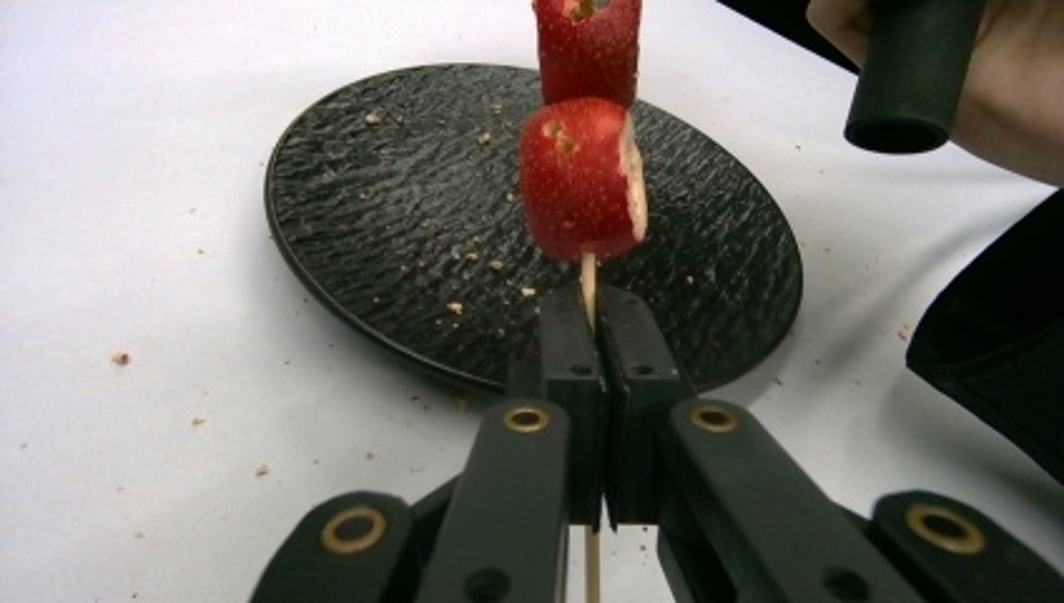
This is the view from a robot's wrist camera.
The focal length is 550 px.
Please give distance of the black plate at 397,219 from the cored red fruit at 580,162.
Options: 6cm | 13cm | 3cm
13cm
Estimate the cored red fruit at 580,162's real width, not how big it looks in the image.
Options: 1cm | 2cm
2cm
